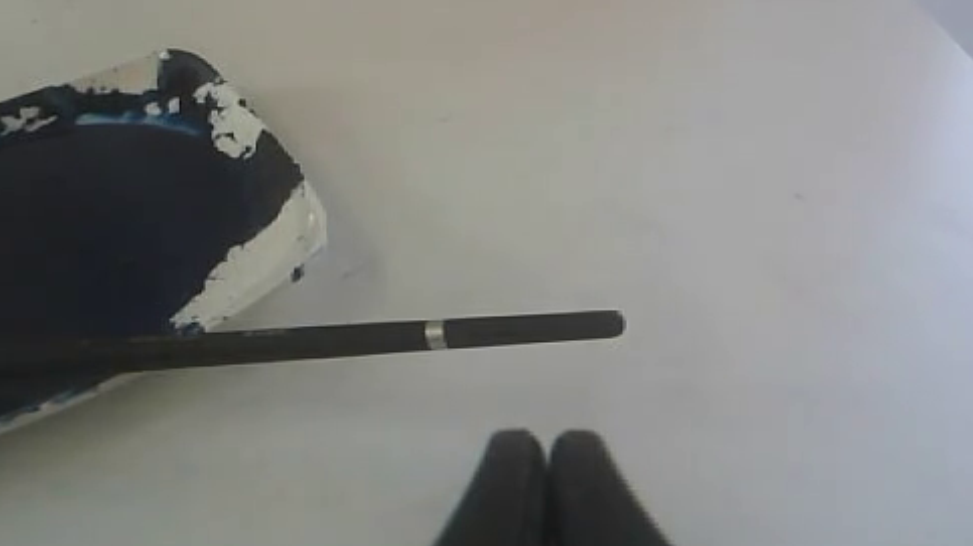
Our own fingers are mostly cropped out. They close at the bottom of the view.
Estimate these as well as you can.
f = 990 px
1. Please say if the thin black-handled paintbrush at pixel <133, 355> is on the left or right of the tool.
left
2. How far forward, along the gripper's axis, is the thin black-handled paintbrush at pixel <133, 355> from the tips of the jaws?
about 19.7 cm
